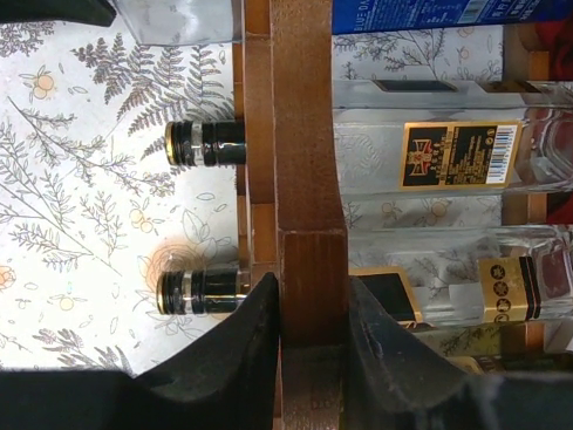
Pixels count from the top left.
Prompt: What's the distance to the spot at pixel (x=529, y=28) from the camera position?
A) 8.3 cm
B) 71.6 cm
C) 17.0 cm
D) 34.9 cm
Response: D)

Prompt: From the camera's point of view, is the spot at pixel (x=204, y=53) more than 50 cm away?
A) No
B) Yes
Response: A)

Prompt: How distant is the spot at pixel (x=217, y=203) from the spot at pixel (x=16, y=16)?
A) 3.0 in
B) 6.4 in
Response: B)

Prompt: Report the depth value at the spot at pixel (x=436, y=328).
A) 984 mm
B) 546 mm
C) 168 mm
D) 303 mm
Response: D)

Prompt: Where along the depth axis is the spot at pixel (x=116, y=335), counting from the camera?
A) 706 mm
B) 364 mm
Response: B)

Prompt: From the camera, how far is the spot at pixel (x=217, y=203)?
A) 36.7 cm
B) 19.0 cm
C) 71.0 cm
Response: A)

